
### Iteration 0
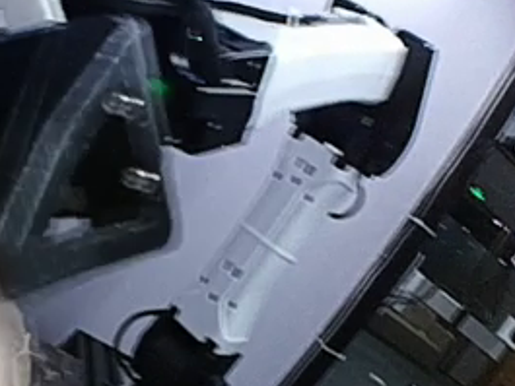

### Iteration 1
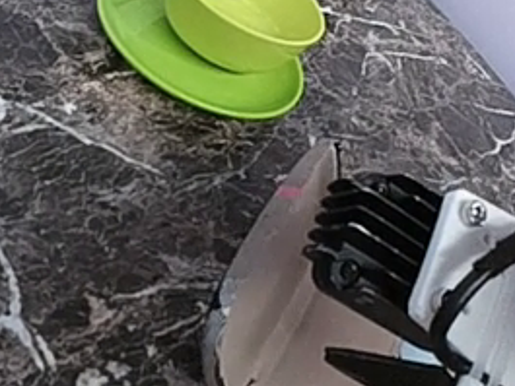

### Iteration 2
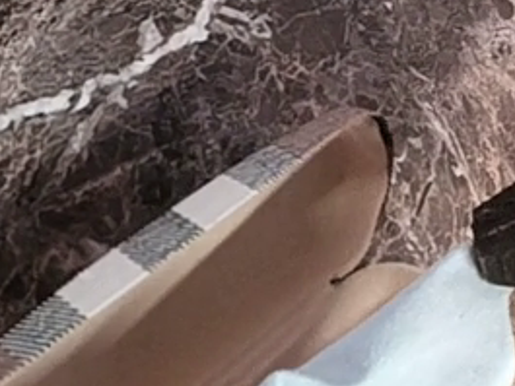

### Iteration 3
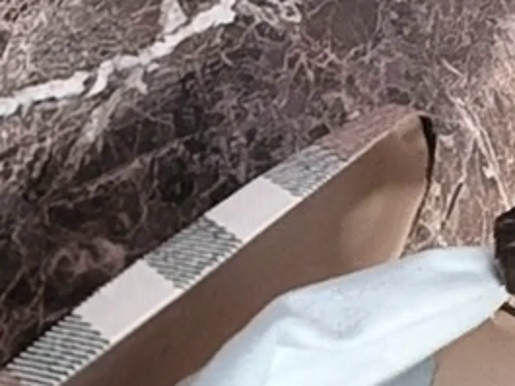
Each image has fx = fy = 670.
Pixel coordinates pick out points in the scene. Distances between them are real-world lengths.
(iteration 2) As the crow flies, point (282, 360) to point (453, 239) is nine centimetres.
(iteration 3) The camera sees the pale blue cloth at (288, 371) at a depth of twelve centimetres.
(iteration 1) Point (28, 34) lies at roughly thirty-eight centimetres from the camera.
